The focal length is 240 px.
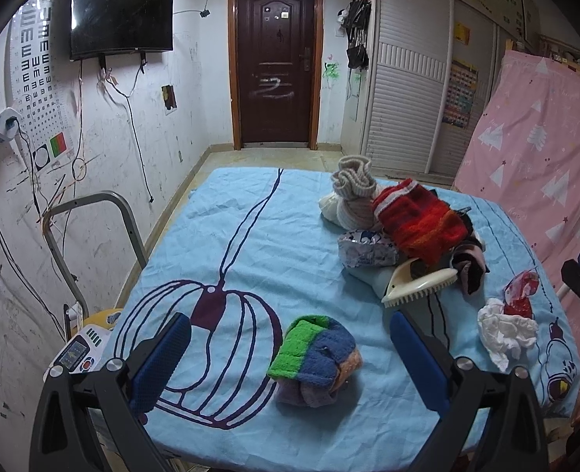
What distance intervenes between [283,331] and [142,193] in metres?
1.353

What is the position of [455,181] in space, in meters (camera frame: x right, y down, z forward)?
(1.297, -0.445, 1.525)

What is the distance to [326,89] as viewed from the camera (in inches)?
83.09

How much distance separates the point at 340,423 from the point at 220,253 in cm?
19.2

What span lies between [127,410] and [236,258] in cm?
19.8

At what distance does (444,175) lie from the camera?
209.9 centimetres

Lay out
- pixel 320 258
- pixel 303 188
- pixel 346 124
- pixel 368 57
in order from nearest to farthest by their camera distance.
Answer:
pixel 320 258, pixel 303 188, pixel 368 57, pixel 346 124

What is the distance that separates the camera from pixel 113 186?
898 mm

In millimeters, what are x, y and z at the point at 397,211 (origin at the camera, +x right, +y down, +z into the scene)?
(87, -21, 179)

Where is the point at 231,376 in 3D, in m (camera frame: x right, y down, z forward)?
(-0.042, 0.100, 0.146)

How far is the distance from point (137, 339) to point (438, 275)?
0.822ft

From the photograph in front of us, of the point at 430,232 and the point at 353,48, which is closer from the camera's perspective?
the point at 430,232

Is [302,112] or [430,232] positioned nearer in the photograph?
[430,232]

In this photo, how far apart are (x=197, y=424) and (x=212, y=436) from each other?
0.013 metres

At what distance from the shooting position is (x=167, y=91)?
1.320 metres

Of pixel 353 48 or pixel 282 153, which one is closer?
pixel 353 48

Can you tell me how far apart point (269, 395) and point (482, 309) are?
0.647ft

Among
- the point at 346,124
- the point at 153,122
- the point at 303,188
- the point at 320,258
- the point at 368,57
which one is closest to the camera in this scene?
the point at 320,258

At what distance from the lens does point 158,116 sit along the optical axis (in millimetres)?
1254

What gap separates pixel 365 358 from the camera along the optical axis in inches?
6.24

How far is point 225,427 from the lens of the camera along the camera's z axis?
0.380ft

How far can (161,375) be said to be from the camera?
0.234ft

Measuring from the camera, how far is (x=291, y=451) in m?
0.105
